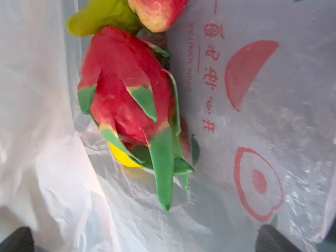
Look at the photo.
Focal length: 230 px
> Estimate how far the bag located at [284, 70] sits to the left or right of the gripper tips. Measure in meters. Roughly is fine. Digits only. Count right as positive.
+0.11
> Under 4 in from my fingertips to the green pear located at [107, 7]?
nope
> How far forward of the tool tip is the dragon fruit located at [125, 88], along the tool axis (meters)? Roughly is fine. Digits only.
0.14
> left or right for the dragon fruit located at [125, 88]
left
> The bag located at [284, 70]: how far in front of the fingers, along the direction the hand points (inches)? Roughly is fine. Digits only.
4
